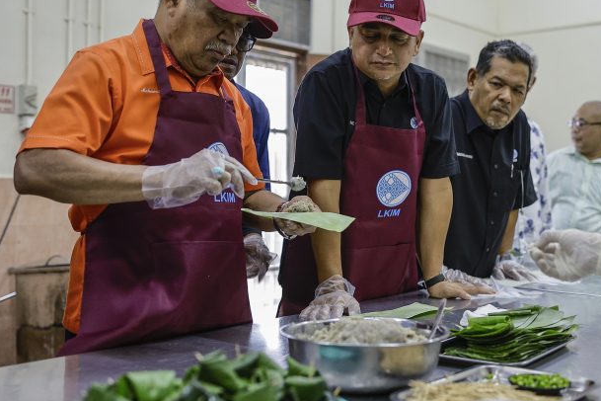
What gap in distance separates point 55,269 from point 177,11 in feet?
8.52

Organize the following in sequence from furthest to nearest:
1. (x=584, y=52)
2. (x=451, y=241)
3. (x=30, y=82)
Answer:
1. (x=584, y=52)
2. (x=30, y=82)
3. (x=451, y=241)

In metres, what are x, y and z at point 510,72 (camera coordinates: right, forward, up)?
(0.88, 3.03, 0.53)

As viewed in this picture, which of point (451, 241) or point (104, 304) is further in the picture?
point (451, 241)

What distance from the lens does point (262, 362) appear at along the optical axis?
1222mm

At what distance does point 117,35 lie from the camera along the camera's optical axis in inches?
187

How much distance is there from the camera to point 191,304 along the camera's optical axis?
6.41ft

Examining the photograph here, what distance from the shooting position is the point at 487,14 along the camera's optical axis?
26.5ft

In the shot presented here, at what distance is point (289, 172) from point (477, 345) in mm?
4378

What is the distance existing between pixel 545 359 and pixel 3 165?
3.49 metres

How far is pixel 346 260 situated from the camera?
8.26 ft

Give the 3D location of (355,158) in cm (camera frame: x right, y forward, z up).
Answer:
(19, 250, 14)

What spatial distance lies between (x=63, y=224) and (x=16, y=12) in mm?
1252

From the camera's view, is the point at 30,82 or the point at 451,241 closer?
the point at 451,241

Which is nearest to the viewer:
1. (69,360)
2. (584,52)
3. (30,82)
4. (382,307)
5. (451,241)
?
(69,360)

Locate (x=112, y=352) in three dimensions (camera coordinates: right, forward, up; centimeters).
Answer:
(-43, 179, -35)

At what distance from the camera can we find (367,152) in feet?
8.26

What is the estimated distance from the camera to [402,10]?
247 cm

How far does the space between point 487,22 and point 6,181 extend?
557 centimetres

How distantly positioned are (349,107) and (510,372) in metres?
1.22

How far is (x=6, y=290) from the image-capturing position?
14.3ft

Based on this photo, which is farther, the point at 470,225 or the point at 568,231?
the point at 470,225

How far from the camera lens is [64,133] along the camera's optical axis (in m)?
1.79
